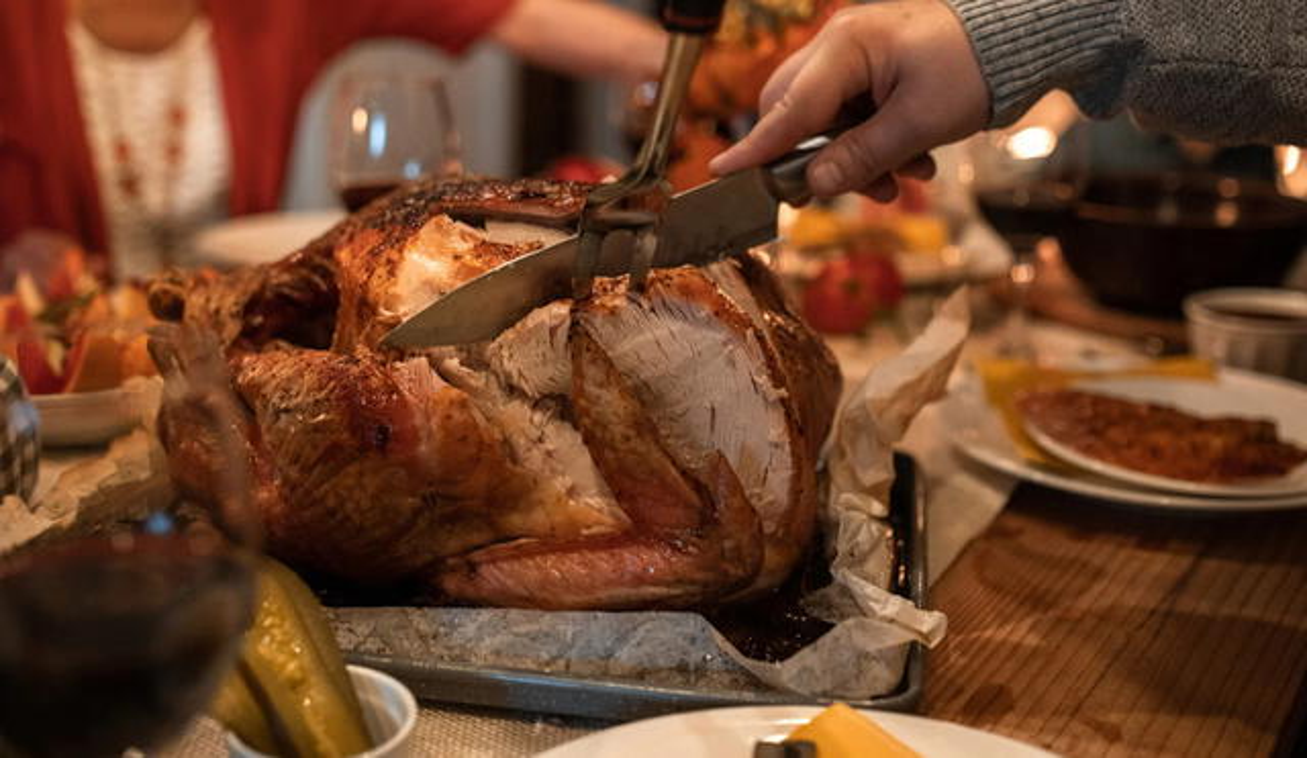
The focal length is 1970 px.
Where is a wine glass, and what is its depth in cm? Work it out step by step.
Position in the image: (1026, 201)
Edge pixels: (1011, 356), (1036, 117)
Apparent size = sqrt((1036 - 1011)^2 + (356 - 117)^2) = 240 px
Real size: about 20.2 cm
Depth = focal length * real size / apparent size = 1970 * 20.2 / 240 = 165.8 cm
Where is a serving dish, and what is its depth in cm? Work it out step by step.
Position in the image: (652, 679)
Edge pixels: (354, 662), (922, 601)
Apparent size = sqrt((922 - 354)^2 + (662 - 601)^2) = 571 px
Real size: about 27.9 cm
Depth = focal length * real size / apparent size = 1970 * 27.9 / 571 = 96.3 cm
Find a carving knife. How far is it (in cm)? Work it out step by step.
Position in the image: (676, 244)
Edge pixels: (386, 342), (868, 113)
Apparent size = sqrt((868 - 386)^2 + (342 - 113)^2) = 534 px
Real size: about 28.2 cm
Depth = focal length * real size / apparent size = 1970 * 28.2 / 534 = 104.0 cm
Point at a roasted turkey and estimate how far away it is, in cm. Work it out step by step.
Position in the image: (511, 413)
Edge pixels: (156, 358), (811, 462)
Apparent size = sqrt((811 - 156)^2 + (462 - 358)^2) = 663 px
Real size: about 34.3 cm
Depth = focal length * real size / apparent size = 1970 * 34.3 / 663 = 101.9 cm
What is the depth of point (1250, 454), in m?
1.223
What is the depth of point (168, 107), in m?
2.280
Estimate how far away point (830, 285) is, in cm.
163.4
